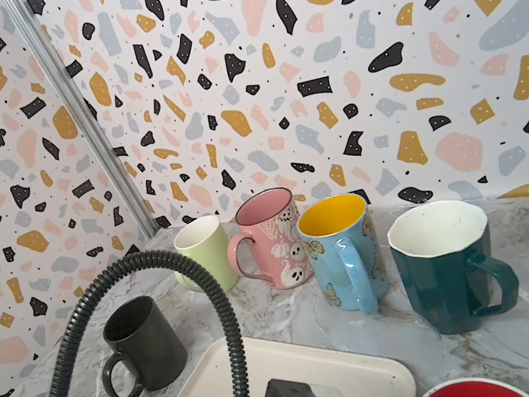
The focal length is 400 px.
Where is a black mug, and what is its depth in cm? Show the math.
Pixel: (140, 336)
Opposite edges: (110, 317), (158, 389)
Span in pixels = √((158 − 110)² + (389 − 317)²) = 87 px
Actual span ≈ 11.6 cm
Depth = focal length × actual span / span in pixels = 400 × 11.6 / 87 = 53.3 cm
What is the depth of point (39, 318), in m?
0.842
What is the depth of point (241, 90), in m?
0.685
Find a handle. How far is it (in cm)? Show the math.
Pixel: (354, 266)
Opposite edges: (341, 237), (372, 313)
Span in pixels = √((372 − 341)² + (313 − 237)²) = 82 px
Actual span ≈ 8.4 cm
Depth = focal length × actual span / span in pixels = 400 × 8.4 / 82 = 41.0 cm
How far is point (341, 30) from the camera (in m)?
0.552
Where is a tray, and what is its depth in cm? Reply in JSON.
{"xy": [375, 383], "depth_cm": 41.0}
